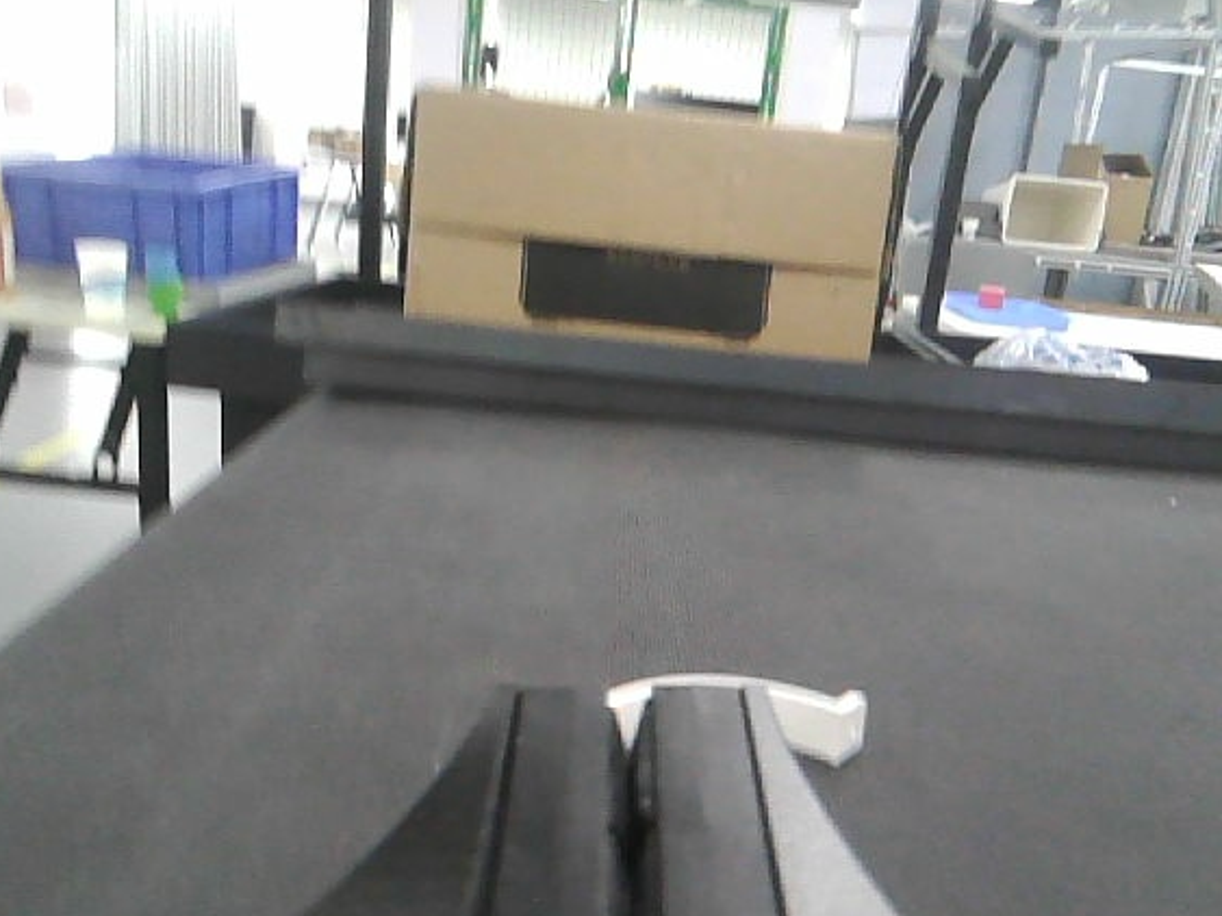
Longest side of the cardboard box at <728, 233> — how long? 0.46 m.
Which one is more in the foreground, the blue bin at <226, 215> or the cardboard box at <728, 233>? The cardboard box.
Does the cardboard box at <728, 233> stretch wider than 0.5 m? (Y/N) N.
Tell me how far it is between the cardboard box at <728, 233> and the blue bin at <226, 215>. 0.97 m.
